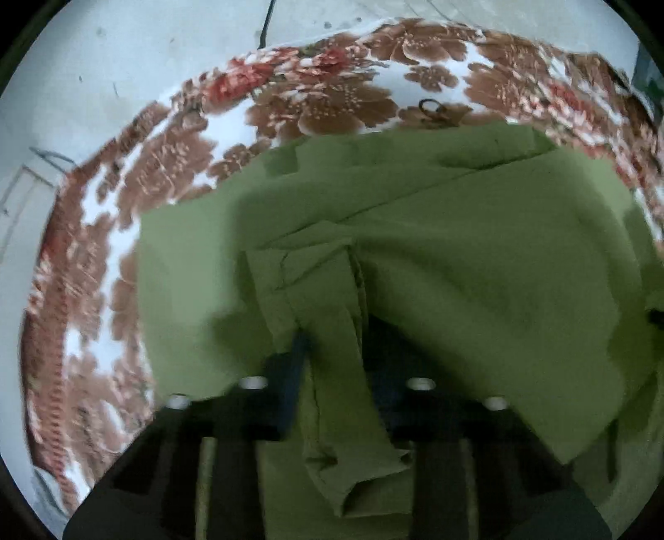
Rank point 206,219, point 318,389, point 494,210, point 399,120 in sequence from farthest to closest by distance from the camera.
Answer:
point 399,120
point 206,219
point 494,210
point 318,389

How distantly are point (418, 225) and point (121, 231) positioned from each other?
0.388 metres

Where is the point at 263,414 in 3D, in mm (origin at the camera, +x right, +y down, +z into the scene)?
(-23, 44, 70)

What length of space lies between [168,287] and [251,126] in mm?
250

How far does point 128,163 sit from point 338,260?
1.568 ft

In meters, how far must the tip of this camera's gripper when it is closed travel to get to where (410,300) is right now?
0.045

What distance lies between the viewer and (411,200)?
0.159m

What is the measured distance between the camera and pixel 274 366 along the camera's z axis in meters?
0.094

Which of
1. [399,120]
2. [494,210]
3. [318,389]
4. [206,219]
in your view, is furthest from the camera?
[399,120]

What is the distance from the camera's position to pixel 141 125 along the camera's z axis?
357 millimetres

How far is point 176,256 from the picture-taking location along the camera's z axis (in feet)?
0.569

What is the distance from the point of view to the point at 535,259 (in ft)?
0.409

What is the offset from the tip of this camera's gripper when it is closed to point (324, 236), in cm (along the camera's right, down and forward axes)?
(-0.6, -5.6, 1.8)

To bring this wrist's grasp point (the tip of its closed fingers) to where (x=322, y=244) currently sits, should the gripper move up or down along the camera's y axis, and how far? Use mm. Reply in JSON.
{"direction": "up", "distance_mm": 51}

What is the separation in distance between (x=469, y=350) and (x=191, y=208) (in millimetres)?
221

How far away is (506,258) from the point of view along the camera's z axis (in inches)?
5.03

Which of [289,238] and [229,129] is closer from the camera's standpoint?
[289,238]

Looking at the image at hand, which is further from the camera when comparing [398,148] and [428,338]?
[398,148]

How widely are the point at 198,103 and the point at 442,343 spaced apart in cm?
50.6

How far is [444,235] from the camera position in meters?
0.139

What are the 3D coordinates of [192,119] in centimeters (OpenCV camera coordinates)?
(-24.3, -26.0, 32.4)

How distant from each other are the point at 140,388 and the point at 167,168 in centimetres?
30.8

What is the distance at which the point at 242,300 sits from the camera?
6.29 inches

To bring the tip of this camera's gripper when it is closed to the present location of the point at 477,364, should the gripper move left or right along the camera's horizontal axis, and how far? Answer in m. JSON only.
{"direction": "right", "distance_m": 0.075}

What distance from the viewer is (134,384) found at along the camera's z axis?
183 mm

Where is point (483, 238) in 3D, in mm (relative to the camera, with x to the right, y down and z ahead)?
(89, -21, 135)

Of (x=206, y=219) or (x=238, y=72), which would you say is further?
(x=238, y=72)
